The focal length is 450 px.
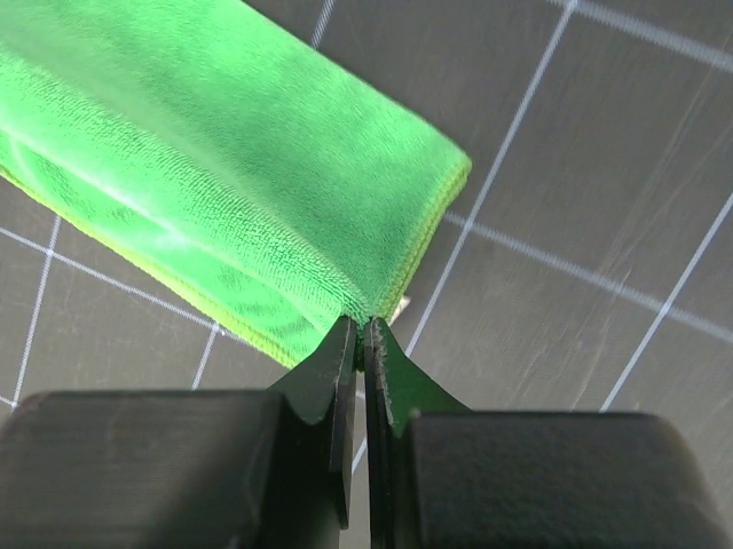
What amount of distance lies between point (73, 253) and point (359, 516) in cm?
22.8

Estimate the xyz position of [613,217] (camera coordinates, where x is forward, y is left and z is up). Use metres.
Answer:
(0.213, -0.117, 0.027)

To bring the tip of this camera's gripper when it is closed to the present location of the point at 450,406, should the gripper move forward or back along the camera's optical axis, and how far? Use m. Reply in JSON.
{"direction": "back", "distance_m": 0.070}

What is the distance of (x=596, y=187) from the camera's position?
0.694ft

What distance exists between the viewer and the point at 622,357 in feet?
0.738

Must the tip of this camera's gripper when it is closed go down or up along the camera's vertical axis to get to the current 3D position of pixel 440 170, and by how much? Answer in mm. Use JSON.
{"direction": "up", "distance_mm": 65}

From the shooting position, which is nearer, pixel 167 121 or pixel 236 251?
pixel 236 251

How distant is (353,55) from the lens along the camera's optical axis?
216mm

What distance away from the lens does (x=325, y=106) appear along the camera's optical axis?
0.687ft

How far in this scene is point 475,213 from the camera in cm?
22.2

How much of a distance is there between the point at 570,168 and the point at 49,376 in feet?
1.064

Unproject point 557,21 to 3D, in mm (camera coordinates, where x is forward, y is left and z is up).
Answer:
(201, -85, 115)

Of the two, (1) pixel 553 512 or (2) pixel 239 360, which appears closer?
(1) pixel 553 512

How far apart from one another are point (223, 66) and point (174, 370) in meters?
0.170

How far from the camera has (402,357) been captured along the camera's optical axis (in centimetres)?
10.7

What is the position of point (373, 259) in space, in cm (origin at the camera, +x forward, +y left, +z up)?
(17.6, -0.2, 0.6)

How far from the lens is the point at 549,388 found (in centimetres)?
23.3

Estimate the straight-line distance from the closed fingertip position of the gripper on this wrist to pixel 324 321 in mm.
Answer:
12

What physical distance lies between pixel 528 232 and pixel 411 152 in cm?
7.0

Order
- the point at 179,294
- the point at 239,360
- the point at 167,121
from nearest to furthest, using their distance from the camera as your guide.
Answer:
the point at 167,121 → the point at 179,294 → the point at 239,360

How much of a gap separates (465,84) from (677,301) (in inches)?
5.79

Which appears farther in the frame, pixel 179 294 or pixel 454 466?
pixel 179 294

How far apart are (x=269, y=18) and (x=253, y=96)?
0.147 ft

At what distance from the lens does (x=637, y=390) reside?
0.227 m

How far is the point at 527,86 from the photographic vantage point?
0.681 ft

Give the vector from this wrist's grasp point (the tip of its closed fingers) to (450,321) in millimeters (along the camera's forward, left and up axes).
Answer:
(85, -46, -7)

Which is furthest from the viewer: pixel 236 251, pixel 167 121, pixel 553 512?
pixel 167 121
